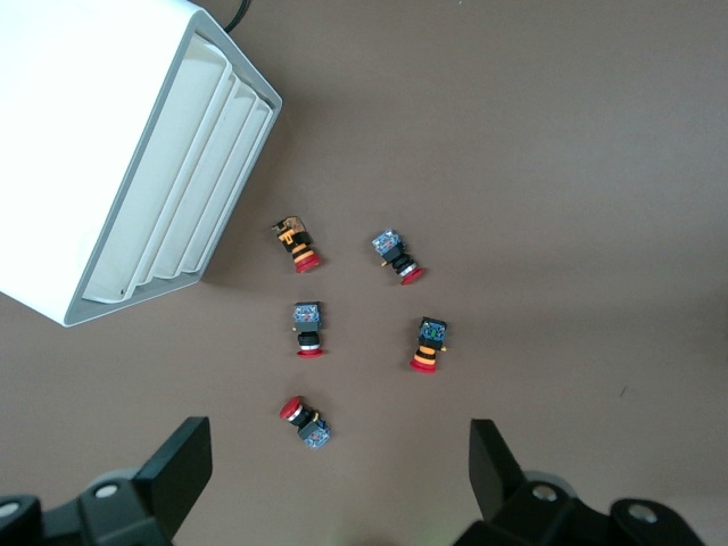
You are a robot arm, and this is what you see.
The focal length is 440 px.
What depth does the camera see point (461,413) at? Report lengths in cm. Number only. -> 66.6
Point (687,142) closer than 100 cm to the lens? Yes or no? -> Yes
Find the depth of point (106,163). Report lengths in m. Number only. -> 0.343
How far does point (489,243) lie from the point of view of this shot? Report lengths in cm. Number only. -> 63.1
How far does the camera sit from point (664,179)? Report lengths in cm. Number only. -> 61.2
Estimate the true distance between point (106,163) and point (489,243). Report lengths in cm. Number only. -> 47.9
